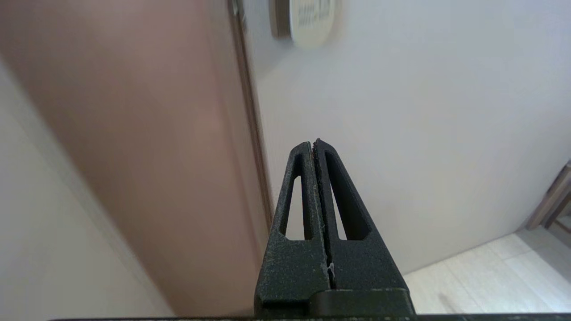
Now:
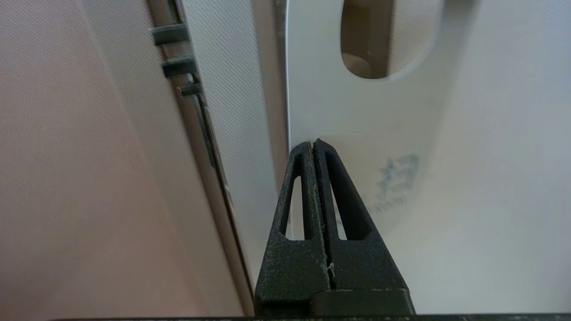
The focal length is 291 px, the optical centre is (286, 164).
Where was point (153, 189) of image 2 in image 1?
[202, 27]
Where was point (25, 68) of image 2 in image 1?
out of view
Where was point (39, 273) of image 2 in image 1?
[135, 74]
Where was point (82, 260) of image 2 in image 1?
[159, 70]
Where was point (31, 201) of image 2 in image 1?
[138, 22]
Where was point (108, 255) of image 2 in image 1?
[173, 71]
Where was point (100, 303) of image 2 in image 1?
[165, 108]
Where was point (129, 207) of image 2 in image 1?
[188, 38]
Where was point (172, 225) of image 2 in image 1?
[211, 56]
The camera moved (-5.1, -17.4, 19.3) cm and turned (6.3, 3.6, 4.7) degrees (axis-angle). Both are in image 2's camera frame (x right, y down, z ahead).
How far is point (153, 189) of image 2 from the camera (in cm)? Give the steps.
Same point in image 1: (202, 27)
Lens distortion: small
Without the rotation = (202, 27) rotated by (-6.3, -3.6, -4.7) degrees = (176, 70)
Disparity in y = 70 - 189 = -119 px
Pixels from centre = 70 - 164 = -94 px
Depth = (focal length * move down - pixels from centre * move ahead) / disparity = (291 * (-17.4) - (-94) * 19.3) / (-119) = (-5063.4 - (-1814.2)) / (-119) = -3249.2 / (-119) = 27.3 cm
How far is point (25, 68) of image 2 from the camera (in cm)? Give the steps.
Same point in image 1: out of view, so can't triangulate
Estimated depth: about 19.3 cm
